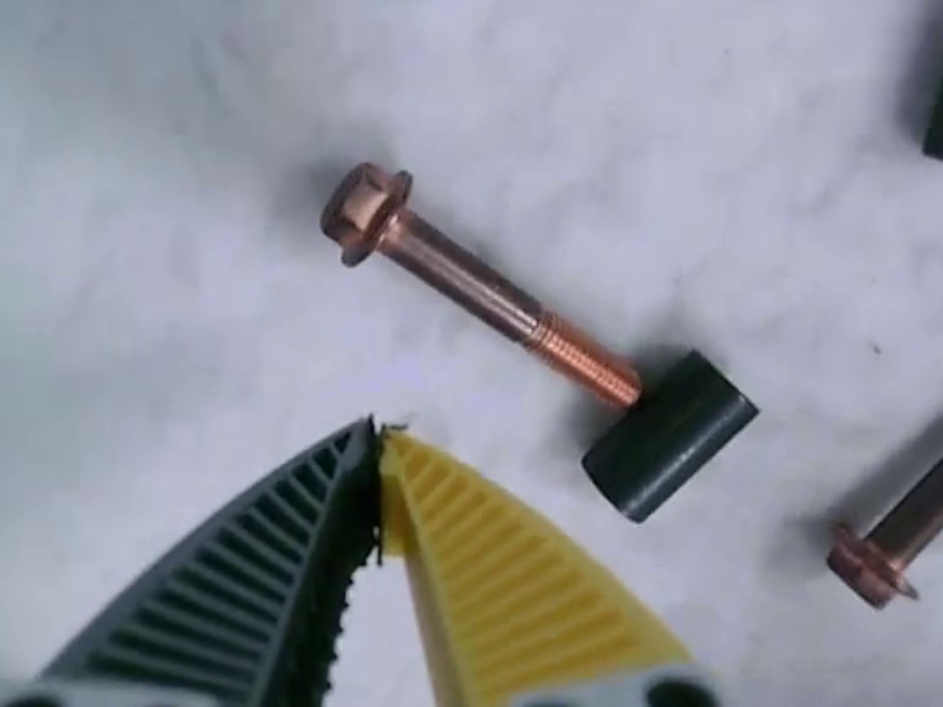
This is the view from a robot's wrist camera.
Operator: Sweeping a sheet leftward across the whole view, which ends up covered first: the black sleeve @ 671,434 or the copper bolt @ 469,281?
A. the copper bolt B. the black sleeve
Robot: B
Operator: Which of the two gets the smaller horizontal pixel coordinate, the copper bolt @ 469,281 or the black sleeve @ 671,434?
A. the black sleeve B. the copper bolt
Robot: B
